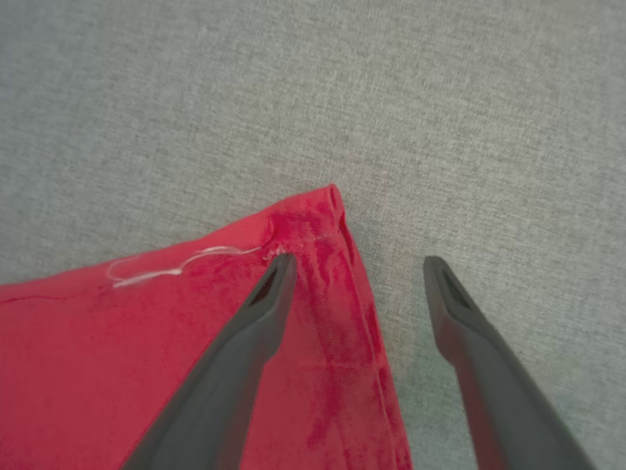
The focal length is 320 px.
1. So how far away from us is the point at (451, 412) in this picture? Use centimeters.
11.2 cm
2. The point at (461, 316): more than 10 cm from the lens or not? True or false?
False
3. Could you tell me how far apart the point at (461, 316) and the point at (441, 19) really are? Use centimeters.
11.3 cm
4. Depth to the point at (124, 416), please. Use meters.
0.128 m
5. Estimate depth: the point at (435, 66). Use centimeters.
11.7 cm
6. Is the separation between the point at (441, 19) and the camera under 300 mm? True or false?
True
